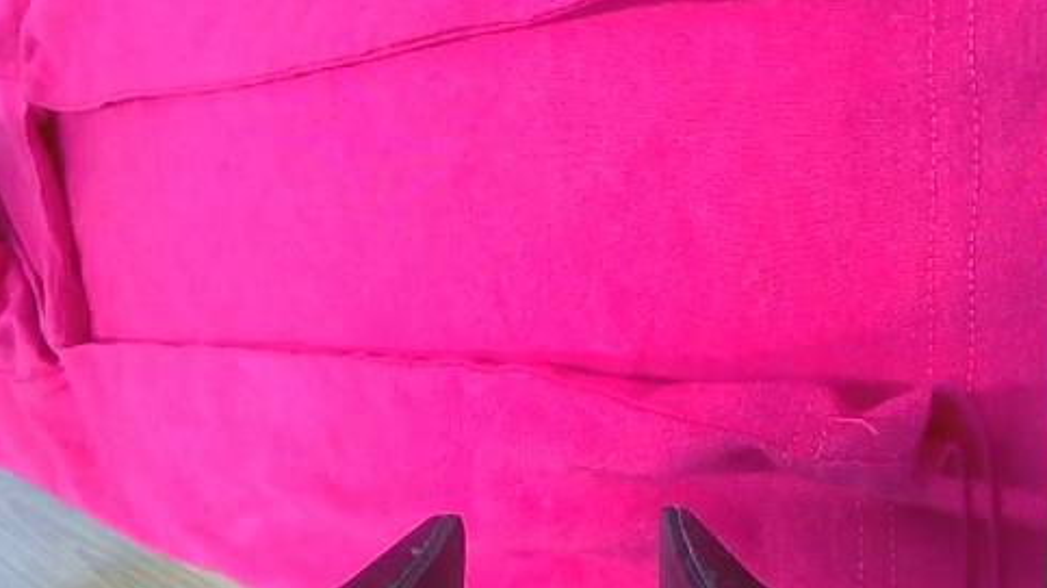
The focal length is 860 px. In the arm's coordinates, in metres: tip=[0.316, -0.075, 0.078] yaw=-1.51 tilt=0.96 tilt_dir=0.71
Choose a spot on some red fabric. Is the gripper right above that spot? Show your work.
Red fabric: at (328, 220)
Where the gripper would land: (697, 486)
Offset right in the picture ≈ -0.135 m
Offset up in the picture ≈ 0.062 m
Picture right, in the arm's axes = (cos(yaw), sin(yaw)) = (cos(-1.51), sin(-1.51)) = (0.061, -0.998)
Picture up, in the arm's axes = (-sin(yaw), cos(yaw)) = (0.998, 0.061)
Move = offset right × picture right + offset up × picture up = -0.135 × (0.061, -0.998) + 0.062 × (0.998, 0.061) = (0.054, 0.139) m
New position = tip + move = (0.316, -0.075) + (0.054, 0.139) = (0.370, 0.064) m
Distance to move = √(0.054² + 0.139²) = 0.149 m
Lined up (within 0.02 m)? 0.149 ≥ 0.02, so no
